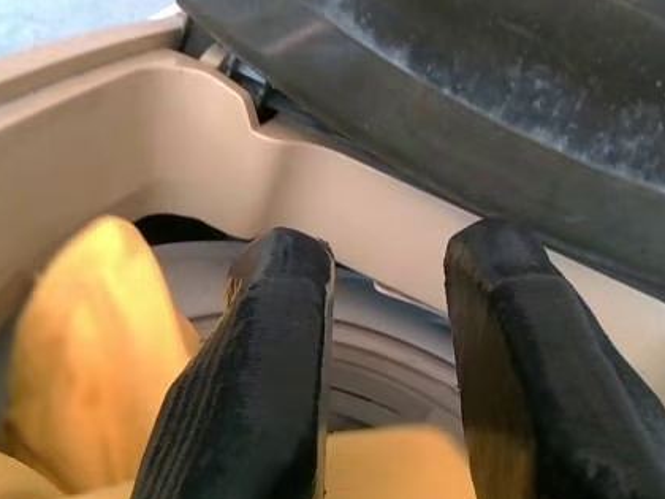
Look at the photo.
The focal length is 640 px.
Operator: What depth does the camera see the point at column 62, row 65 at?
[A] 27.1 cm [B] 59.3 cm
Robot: A
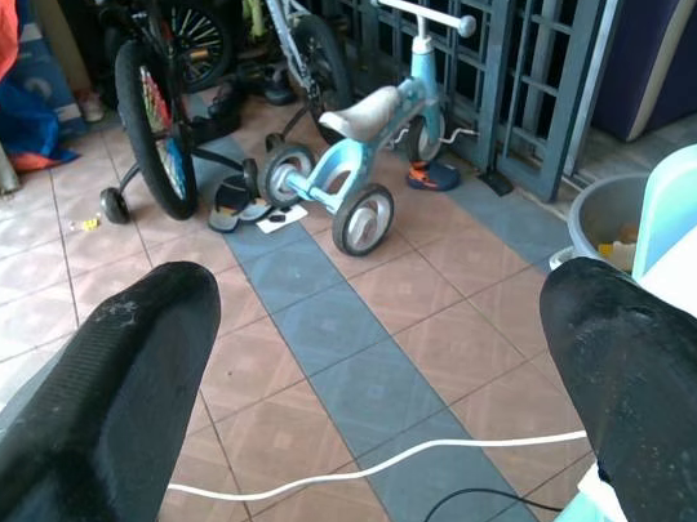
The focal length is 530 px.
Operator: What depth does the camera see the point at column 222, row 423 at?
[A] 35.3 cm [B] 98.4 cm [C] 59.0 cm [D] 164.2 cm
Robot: B
